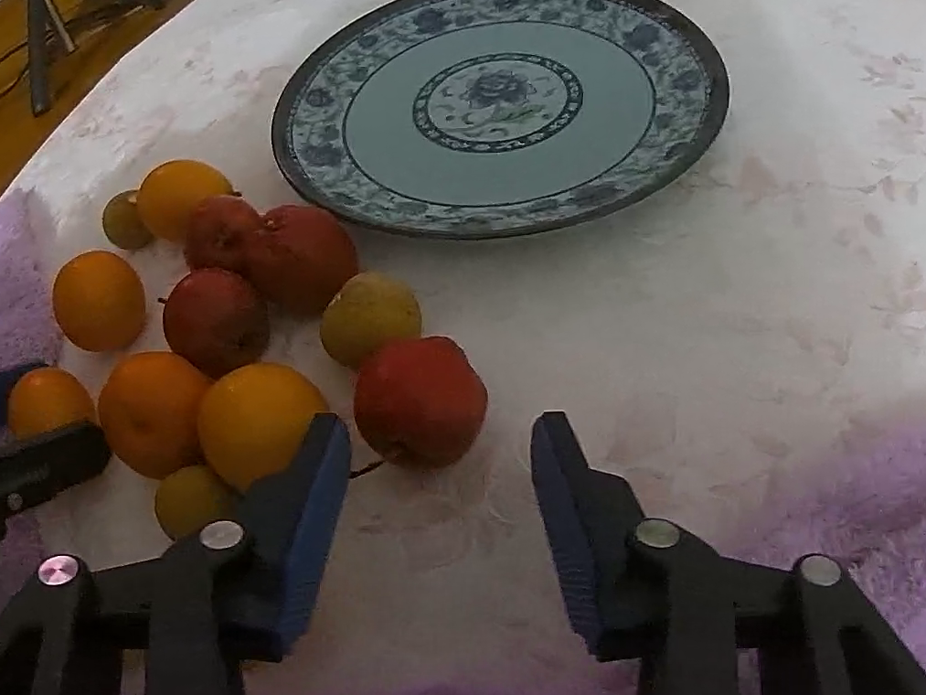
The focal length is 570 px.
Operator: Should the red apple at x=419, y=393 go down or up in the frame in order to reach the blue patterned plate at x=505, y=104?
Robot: Up.
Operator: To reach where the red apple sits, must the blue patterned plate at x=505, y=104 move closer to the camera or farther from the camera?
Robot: Closer.
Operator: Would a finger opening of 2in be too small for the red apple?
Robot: No.
